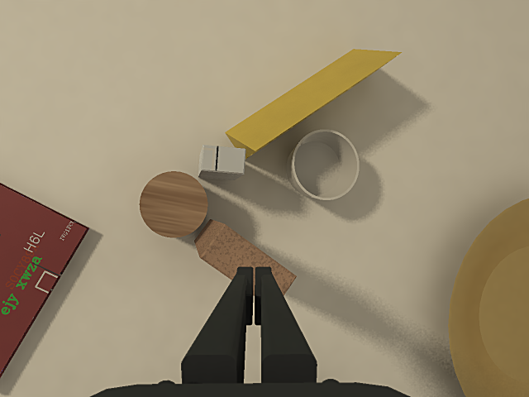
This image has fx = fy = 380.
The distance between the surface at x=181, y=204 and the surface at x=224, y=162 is 4 cm.
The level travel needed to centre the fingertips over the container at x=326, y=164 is 10 cm.
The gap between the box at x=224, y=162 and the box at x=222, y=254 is 3 cm.
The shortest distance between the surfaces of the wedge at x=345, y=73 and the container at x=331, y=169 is 1 cm.
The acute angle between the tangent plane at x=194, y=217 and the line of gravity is 90°.
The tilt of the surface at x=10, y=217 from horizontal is 0°.
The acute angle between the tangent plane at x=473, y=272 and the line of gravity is 62°.
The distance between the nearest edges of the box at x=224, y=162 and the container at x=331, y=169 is 4 cm.
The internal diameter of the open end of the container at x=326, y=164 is 5 cm.
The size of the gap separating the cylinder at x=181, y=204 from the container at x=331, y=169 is 7 cm.
